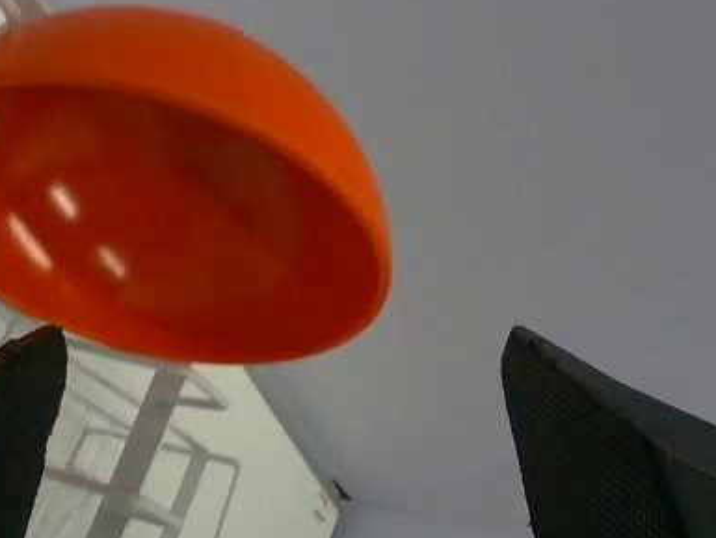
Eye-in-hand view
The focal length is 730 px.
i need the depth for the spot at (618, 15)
340 millimetres.
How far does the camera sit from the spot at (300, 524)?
787 millimetres.
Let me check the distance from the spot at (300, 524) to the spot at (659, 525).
749 millimetres.
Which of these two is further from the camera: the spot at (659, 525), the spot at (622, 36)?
The spot at (622, 36).
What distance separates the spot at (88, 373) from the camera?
495 millimetres.
